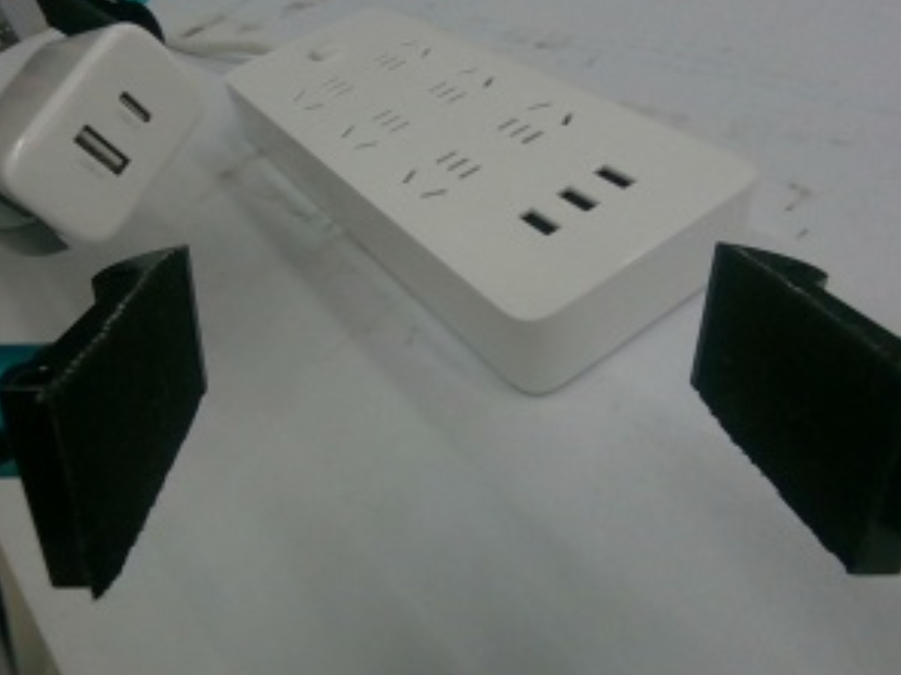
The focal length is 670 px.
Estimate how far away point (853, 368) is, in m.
0.073
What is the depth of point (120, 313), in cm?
8.4
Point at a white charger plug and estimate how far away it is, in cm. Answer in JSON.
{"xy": [80, 132], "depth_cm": 14.1}
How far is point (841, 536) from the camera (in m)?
0.077
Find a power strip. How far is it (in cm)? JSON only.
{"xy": [542, 209], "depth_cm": 18.7}
